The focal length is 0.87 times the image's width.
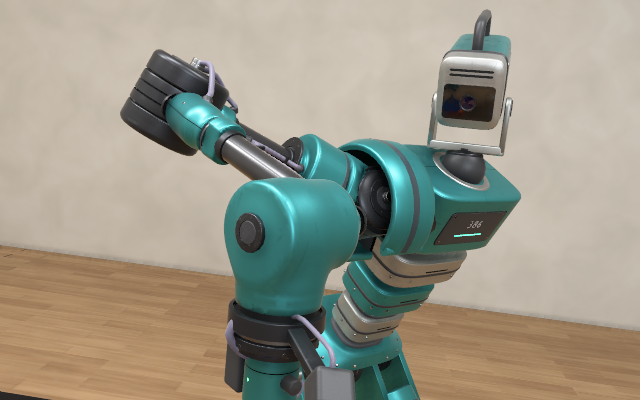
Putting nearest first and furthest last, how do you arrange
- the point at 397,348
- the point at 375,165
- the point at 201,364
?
the point at 375,165
the point at 397,348
the point at 201,364

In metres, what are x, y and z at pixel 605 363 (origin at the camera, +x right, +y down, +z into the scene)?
(1.591, 0.911, 3.110)

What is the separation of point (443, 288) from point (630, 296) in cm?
122.2

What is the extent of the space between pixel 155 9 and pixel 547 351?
3.325 meters

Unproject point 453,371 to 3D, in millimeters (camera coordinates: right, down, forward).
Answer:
(669, 859, 2796)

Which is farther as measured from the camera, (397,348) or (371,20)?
(371,20)

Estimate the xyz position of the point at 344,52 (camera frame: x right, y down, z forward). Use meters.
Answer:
(0.163, -0.984, 3.723)

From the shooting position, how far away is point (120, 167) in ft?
13.138

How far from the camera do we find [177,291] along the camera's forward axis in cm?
356.7

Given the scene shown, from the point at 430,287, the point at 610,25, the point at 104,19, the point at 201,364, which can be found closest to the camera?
the point at 430,287

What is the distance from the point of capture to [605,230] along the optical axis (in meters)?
3.677

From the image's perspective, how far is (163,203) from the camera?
4002 mm

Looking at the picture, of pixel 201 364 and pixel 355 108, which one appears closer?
pixel 201 364

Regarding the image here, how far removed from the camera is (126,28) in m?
3.870

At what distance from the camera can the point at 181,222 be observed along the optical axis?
4.005 m

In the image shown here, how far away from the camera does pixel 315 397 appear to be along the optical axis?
12.08 inches

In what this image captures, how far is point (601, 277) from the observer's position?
3719 mm

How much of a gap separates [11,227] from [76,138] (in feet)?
2.826

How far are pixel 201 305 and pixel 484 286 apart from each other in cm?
189.4

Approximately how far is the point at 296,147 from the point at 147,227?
11.657 ft

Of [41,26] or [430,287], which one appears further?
[41,26]

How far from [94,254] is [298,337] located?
4.112 m

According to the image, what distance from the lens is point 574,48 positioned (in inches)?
140.02
